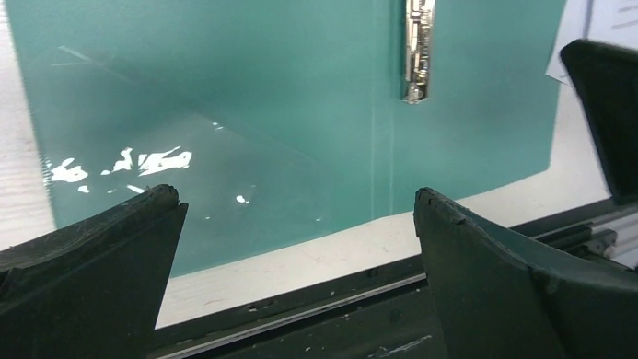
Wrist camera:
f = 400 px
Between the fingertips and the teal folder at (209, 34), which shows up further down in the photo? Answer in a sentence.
In the photo, the fingertips appear further down.
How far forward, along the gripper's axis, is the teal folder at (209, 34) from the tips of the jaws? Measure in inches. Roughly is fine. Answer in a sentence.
Depth-wise, along the approach, the teal folder at (209, 34) lies in front of the fingers by 5 in.
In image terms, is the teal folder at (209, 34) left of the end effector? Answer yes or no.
yes
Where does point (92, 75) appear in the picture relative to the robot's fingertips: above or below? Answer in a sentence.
In the picture, point (92, 75) is above the robot's fingertips.
